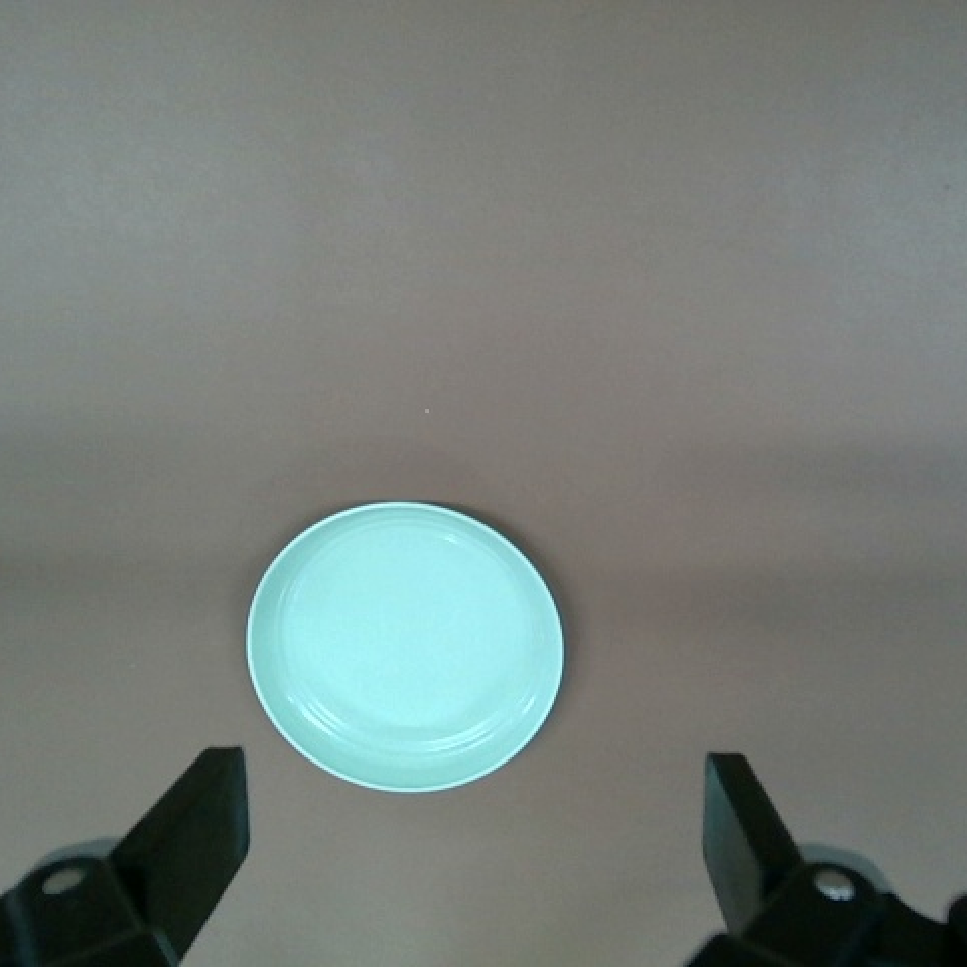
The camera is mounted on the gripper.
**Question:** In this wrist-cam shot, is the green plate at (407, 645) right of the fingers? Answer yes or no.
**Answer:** No.

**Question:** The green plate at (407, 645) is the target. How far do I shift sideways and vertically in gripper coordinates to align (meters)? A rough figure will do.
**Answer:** Left: 0.07 m, down: 0.08 m.

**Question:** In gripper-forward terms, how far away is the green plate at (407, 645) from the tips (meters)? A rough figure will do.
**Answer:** 0.34 m.

